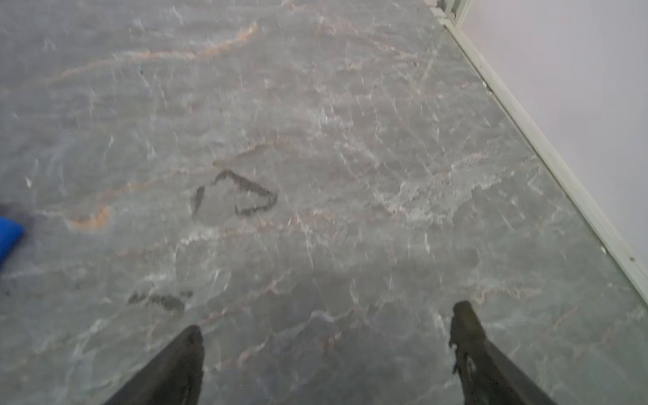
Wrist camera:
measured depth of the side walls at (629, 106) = 22.4 cm
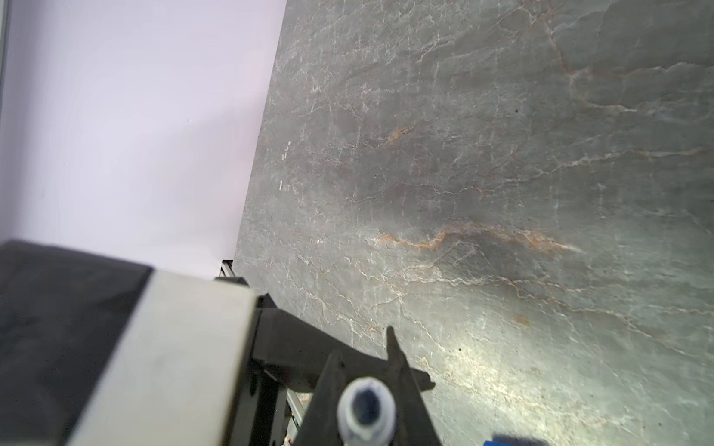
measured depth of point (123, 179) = 55.1 cm
